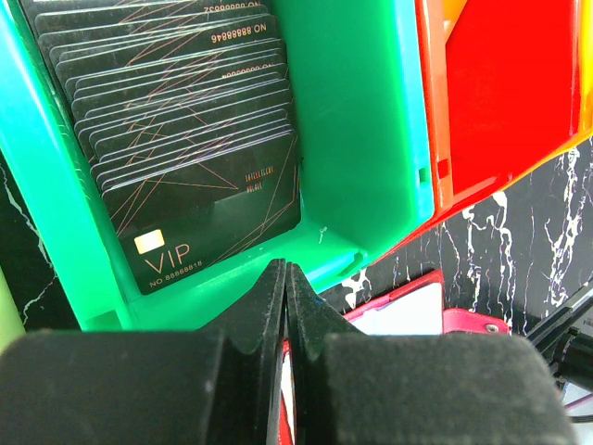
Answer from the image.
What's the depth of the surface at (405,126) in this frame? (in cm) Around 12.9 cm.
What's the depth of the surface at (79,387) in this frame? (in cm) Around 3.0 cm.
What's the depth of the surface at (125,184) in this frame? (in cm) Around 13.9 cm.
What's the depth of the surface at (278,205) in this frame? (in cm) Around 18.5 cm.
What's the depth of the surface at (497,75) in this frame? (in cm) Around 21.0 cm.
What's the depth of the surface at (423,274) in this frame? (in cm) Around 27.3 cm.
